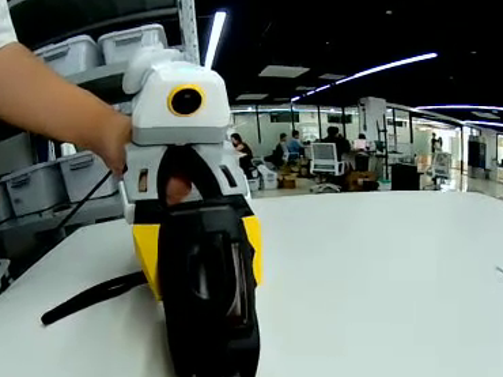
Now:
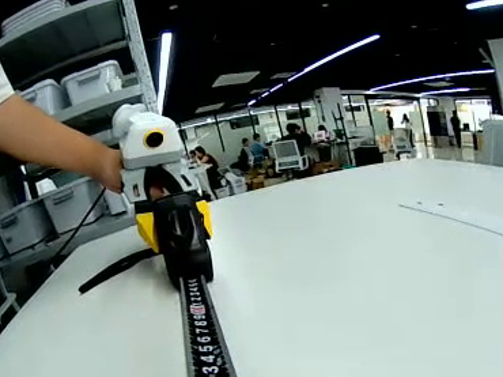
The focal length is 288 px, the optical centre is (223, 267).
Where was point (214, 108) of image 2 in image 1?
[256, 97]
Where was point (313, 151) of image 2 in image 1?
[351, 159]
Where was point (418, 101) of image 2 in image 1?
[460, 128]
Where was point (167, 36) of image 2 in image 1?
[221, 15]
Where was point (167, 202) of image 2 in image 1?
[190, 216]
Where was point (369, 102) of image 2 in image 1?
[412, 120]
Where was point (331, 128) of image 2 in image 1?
[371, 139]
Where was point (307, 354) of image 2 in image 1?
out of view
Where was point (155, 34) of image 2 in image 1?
[208, 12]
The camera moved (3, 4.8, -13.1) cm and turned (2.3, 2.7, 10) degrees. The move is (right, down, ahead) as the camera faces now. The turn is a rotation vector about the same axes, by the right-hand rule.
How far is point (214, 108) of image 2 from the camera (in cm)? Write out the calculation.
Same point in image 1: (256, 97)
Lens distortion: too large to triangulate
Estimated depth ~ 521.5 cm
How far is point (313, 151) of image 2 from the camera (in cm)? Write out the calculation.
Same point in image 1: (351, 159)
Lens distortion: too large to triangulate
Estimated depth ~ 474.9 cm
